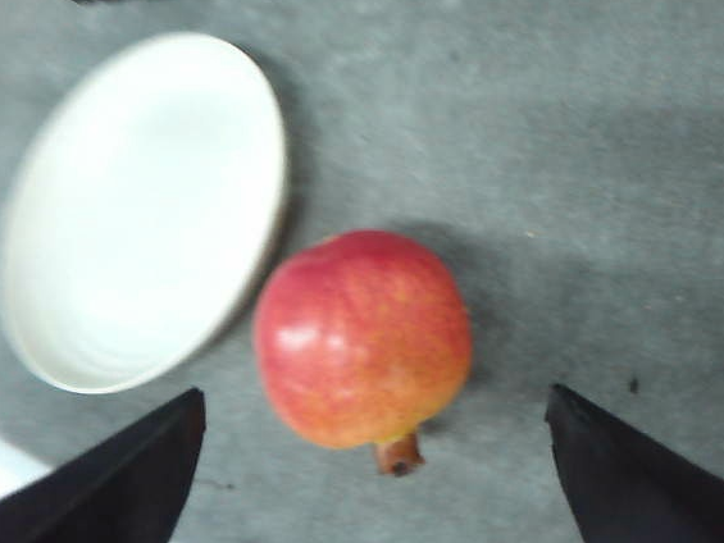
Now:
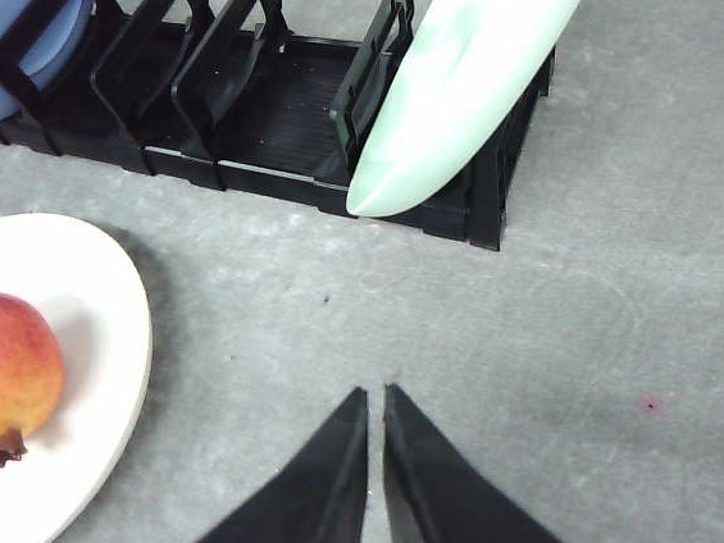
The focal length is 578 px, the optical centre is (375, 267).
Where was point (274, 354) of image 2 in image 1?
[407, 124]
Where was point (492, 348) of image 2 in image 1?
[661, 58]
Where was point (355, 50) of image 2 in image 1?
out of view
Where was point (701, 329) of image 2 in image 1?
out of view
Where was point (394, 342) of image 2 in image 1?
[537, 81]
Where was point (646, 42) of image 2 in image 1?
out of view
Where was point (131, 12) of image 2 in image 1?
out of view
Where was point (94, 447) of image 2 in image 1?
[251, 241]
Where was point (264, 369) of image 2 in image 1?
[399, 141]
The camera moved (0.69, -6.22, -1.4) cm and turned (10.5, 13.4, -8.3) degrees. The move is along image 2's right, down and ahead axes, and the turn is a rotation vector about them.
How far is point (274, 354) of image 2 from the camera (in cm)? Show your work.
Same point in image 1: (407, 124)
Lens distortion: small
With the camera's turn undone = (407, 124) rotated by (-10.5, -13.4, 8.3) degrees = (284, 228)
Disparity in y = 228 - 354 = -126 px
Pixels from centre = 228 - 267 = -39 px
Depth = (focal length * move down - pixels from centre * move ahead) / disparity = (578 * (-6.22) - (-39) * (-1.4)) / (-126) = (-3595.16 - 54.6) / (-126) = -3649.76 / (-126) = 29.0 cm
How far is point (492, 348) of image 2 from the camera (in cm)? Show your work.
Same point in image 1: (661, 58)
Lens distortion: small
With the camera's turn undone = (661, 58) rotated by (-10.5, -13.4, 8.3) degrees = (516, 212)
Disparity in y = 212 - 348 = -136 px
Pixels from centre = 212 - 267 = -55 px
Depth = (focal length * move down - pixels from centre * move ahead) / disparity = (578 * (-6.22) - (-55) * (-1.4)) / (-136) = (-3595.16 - 77) / (-136) = -3672.16 / (-136) = 27.0 cm
